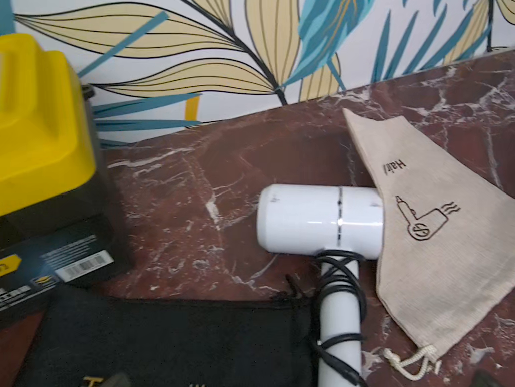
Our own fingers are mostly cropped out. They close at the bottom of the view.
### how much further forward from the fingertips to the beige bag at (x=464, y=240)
243 mm

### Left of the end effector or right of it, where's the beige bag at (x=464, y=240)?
right

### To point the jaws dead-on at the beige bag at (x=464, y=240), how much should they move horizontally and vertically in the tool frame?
181 mm to the right, 119 mm down

